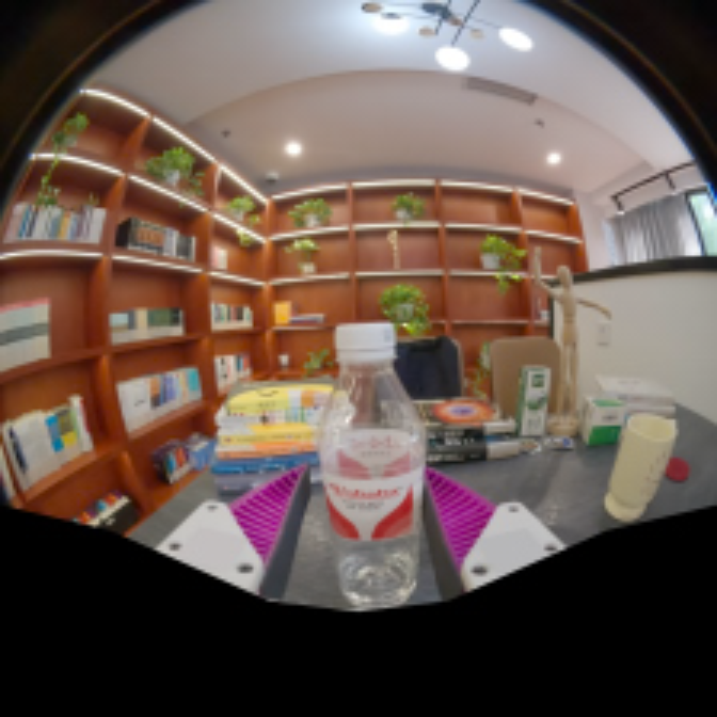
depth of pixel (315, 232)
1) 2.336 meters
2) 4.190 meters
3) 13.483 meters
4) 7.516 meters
1)
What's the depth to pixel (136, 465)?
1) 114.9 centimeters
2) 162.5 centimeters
1)
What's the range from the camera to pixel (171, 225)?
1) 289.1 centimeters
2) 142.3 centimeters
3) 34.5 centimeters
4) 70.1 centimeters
2)
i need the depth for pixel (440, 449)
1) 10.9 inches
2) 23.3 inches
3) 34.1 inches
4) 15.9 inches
4)
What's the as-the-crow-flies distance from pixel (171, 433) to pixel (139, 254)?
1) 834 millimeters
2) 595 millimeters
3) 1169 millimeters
3)
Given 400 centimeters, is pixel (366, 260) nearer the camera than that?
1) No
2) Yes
2)
